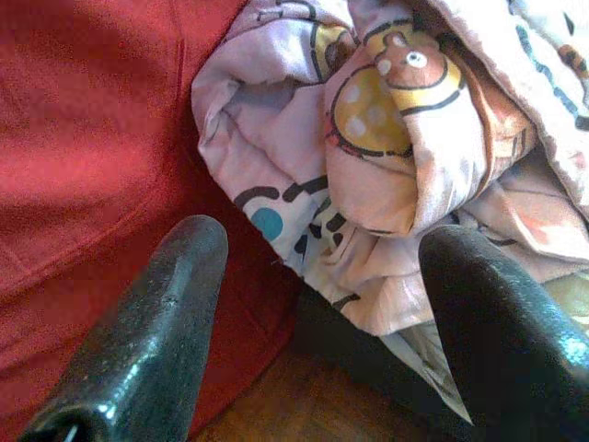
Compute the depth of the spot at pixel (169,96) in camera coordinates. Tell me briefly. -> Estimated at 261 mm.
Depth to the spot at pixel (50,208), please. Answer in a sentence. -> It's 198 mm away.
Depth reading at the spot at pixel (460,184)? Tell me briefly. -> 211 mm or so.
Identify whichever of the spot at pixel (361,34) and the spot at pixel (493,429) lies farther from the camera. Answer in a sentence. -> The spot at pixel (361,34) lies farther out.
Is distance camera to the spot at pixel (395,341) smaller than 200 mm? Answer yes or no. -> no
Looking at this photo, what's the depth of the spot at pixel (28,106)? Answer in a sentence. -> It's about 165 mm away.
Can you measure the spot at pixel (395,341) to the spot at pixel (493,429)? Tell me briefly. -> About 345 mm.
